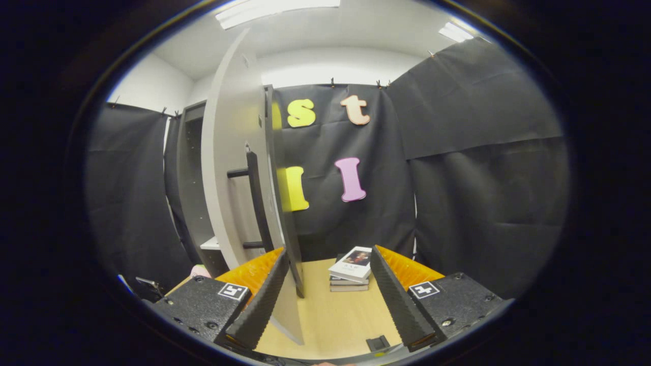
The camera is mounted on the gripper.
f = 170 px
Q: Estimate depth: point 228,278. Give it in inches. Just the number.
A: 3.1
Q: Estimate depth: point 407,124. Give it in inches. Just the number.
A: 34.5
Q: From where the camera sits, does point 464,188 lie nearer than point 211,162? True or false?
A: false
